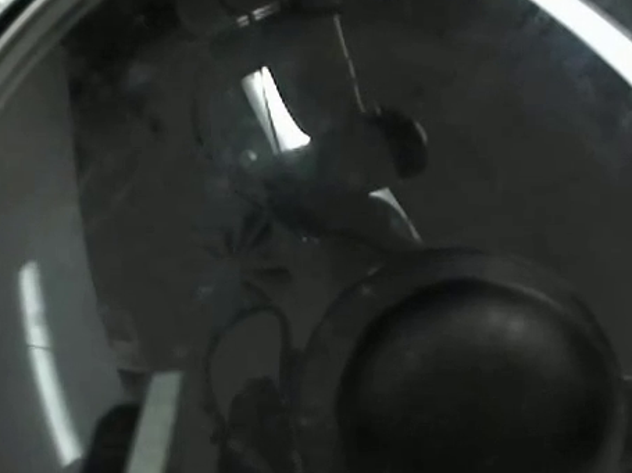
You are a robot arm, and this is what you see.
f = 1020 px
[request] If I'm looking through this camera, how far away is the spot at pixel (553, 466) in mm? Format: JSON
[reply] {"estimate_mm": 159}
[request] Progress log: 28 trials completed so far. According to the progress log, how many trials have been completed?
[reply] The log says 28 trials have been completed.
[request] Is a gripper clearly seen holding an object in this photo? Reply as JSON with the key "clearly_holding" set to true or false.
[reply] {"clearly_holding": false}
[request] Figure out whether the spot at pixel (585, 365) or the spot at pixel (14, 242) is nearer the camera. Format: JSON
[reply] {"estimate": "spot at pixel (585, 365)"}
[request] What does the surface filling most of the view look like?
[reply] Dark, glossy and reflective
[request] Distance of the spot at (482, 418) from the lens in mm? Format: JSON
[reply] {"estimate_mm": 160}
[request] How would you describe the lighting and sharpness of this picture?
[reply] Dim and blurry, with bright reflections
